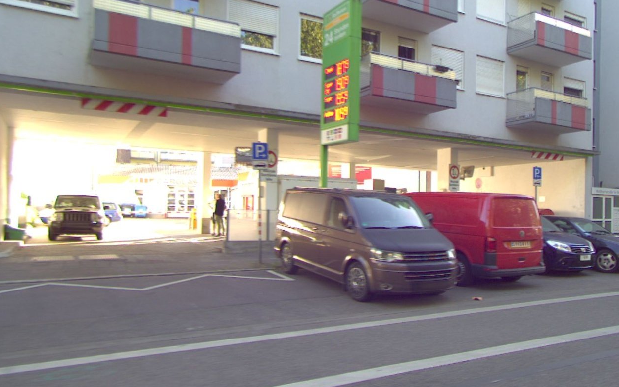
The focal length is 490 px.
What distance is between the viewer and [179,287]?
885 cm

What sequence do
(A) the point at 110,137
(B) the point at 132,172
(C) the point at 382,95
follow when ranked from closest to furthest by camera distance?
(C) the point at 382,95, (A) the point at 110,137, (B) the point at 132,172

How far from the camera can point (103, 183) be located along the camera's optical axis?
51892 millimetres

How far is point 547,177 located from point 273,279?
1855cm

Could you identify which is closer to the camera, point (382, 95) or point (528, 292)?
point (528, 292)

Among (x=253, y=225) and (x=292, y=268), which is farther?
(x=253, y=225)

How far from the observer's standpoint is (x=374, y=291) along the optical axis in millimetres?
8809

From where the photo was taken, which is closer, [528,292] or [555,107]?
[528,292]

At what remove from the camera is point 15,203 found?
18946 millimetres

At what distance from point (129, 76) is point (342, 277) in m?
8.00

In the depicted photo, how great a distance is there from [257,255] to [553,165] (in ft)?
55.1

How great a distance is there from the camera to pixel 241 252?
13.5 meters

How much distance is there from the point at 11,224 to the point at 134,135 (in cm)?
508

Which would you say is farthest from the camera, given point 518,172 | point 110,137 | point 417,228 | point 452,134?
point 518,172

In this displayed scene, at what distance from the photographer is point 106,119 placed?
51.4 feet

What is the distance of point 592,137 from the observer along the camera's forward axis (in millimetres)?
23975

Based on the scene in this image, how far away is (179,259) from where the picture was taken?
11784 mm

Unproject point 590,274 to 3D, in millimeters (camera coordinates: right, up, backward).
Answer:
(6622, -1839, -11006)

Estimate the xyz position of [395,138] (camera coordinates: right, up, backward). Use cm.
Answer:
(323, 198, -1818)

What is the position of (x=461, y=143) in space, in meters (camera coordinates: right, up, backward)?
(6.07, 1.92, -19.08)

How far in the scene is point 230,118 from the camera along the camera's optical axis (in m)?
14.8

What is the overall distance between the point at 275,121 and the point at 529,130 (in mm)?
11347

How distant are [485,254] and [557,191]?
15720 millimetres
